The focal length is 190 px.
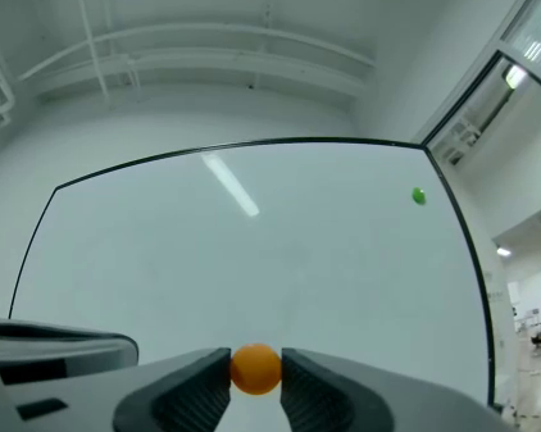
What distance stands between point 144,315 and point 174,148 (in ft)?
4.260

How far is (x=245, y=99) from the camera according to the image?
69.77 inches

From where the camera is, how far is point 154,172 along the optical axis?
0.433 metres

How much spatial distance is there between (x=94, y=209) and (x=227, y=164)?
0.368 m

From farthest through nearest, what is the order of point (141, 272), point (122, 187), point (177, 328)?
point (122, 187) > point (141, 272) > point (177, 328)

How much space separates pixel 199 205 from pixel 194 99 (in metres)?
1.771

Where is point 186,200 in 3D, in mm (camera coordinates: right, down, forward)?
(-167, -34, 370)

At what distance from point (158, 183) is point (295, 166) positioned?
30.7 cm

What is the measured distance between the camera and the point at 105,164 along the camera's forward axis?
1.099 metres

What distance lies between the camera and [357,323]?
0.231 metres

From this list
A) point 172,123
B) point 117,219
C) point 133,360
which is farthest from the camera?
point 172,123

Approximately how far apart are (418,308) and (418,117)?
4.860ft

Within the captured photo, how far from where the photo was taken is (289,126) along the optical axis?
1.664m

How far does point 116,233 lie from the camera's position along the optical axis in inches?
13.42

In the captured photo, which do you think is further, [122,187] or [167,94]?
[167,94]

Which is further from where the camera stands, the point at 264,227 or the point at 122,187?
the point at 122,187

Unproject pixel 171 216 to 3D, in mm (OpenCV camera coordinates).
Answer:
(-194, -4, 352)

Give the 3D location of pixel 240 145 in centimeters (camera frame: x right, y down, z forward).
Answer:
(-6.9, -16.8, 45.2)

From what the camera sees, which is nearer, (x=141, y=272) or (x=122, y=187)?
(x=141, y=272)

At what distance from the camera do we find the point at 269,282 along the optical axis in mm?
271

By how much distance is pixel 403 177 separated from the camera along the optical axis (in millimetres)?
375

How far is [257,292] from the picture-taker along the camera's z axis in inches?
10.36

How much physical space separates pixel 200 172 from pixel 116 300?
12.18 inches
